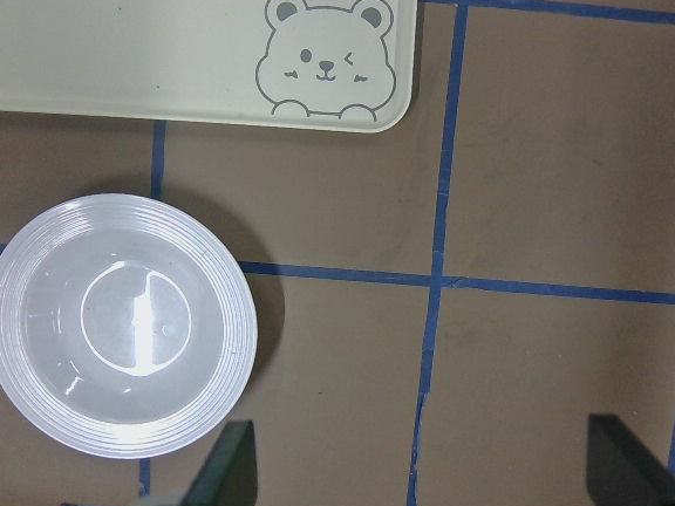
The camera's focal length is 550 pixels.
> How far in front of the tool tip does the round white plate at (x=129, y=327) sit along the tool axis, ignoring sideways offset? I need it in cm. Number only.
31
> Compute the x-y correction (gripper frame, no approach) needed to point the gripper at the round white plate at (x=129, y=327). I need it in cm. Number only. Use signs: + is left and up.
[23, -6]
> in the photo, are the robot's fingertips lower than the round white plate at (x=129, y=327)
yes
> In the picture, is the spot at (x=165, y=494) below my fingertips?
yes
